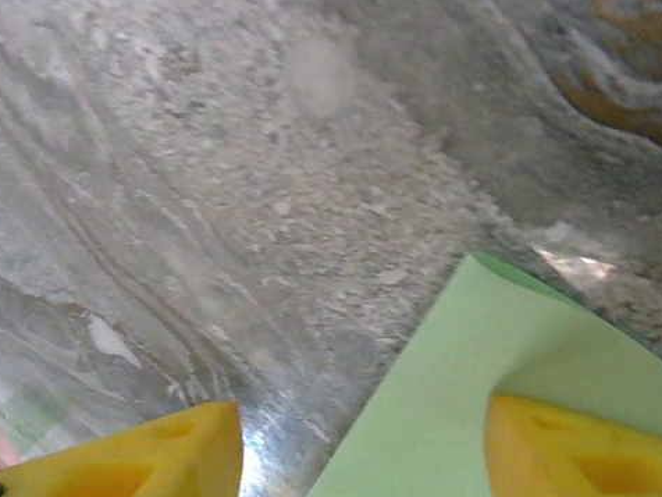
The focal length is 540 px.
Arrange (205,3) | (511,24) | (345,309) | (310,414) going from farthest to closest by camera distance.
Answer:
(310,414)
(345,309)
(205,3)
(511,24)

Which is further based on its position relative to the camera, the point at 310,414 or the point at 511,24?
the point at 310,414

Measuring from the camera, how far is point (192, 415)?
0.283ft

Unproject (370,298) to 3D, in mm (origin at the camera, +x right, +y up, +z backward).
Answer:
(7, -9, -98)

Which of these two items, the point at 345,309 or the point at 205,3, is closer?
the point at 205,3

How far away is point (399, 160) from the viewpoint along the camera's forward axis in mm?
78

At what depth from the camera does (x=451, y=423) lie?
10.2 cm

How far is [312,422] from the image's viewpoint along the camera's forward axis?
0.133 meters

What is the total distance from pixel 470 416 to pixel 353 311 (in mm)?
28

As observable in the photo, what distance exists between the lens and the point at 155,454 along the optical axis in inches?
2.92

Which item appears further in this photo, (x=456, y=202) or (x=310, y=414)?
(x=310, y=414)

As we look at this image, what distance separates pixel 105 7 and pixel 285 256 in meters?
0.054

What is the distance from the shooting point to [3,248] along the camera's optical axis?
0.179m

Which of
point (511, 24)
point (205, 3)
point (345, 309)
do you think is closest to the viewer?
point (511, 24)

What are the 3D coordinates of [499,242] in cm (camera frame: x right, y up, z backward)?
(2.4, 0.1, -7.6)

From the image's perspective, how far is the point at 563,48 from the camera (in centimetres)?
5.8

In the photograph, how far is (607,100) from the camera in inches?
2.30

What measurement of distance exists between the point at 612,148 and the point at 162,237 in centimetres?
9.5

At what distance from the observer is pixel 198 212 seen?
0.366ft

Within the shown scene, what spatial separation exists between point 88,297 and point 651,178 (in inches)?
5.95

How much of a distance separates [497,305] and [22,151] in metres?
0.121

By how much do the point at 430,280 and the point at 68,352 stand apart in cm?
15.9

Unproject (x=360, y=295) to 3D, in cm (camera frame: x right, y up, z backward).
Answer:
(0.5, -0.8, -9.9)
